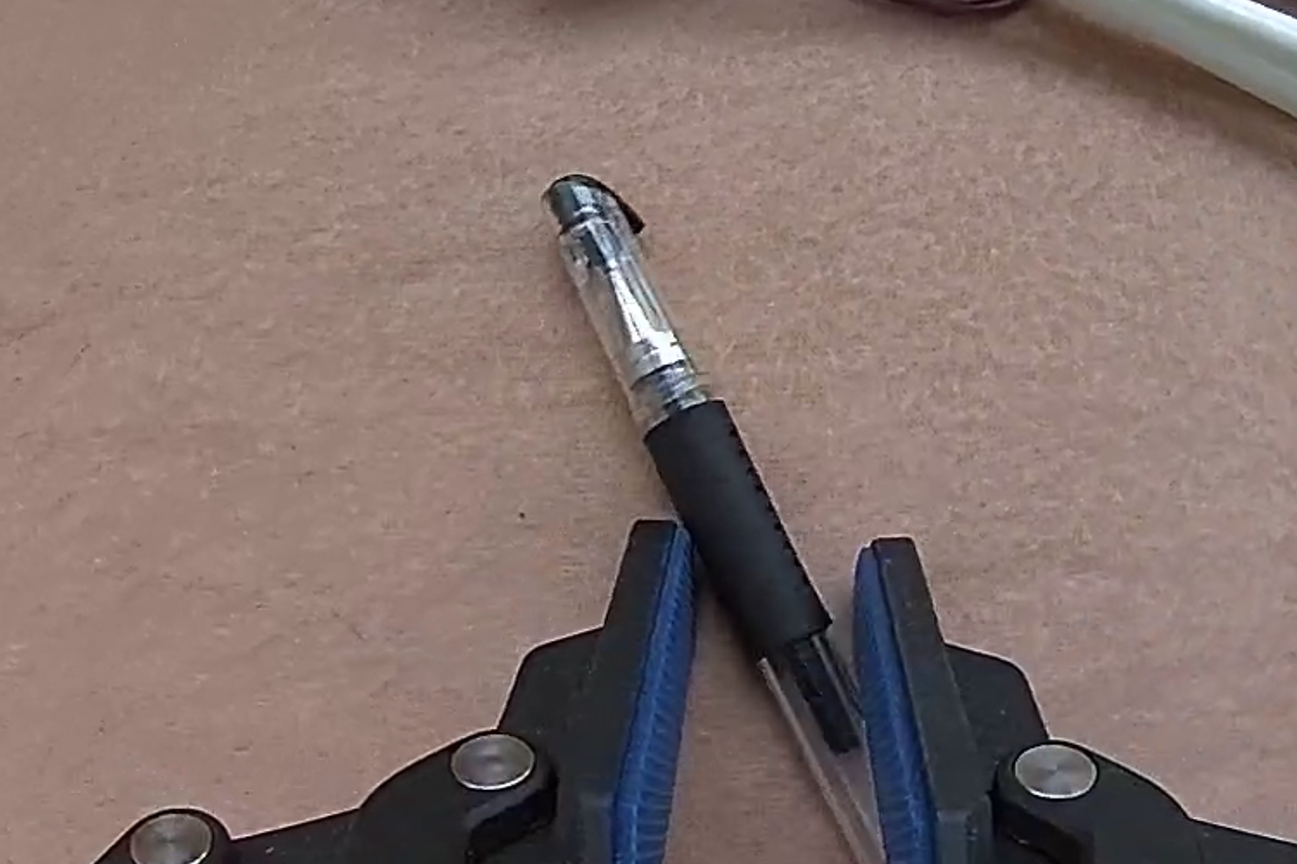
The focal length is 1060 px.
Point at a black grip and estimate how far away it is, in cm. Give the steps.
Position in the image: (703, 463)
Opposite edges: (677, 411), (793, 647)
Apparent span = √((793 - 677)² + (647 - 411)²) = 263 px
True span ≈ 3.1 cm
Depth = focal length · true span / apparent span = 1060 · 3.1 / 263 = 12.5 cm
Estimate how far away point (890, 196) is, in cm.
14.8
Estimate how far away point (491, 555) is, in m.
0.124
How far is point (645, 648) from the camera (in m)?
0.096
